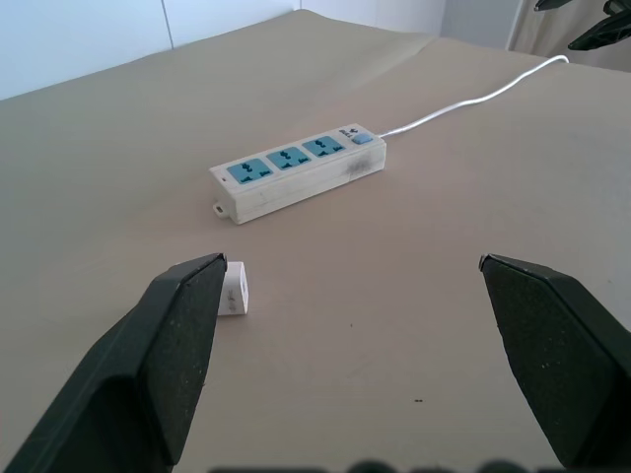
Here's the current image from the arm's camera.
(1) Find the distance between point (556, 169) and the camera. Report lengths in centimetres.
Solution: 42 centimetres.
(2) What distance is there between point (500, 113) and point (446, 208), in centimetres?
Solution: 24 centimetres.
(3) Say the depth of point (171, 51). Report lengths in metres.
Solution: 0.73 metres.
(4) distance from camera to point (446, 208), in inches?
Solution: 14 inches.
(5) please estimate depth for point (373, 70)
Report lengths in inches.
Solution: 25 inches.
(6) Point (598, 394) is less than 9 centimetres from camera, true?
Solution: Yes.
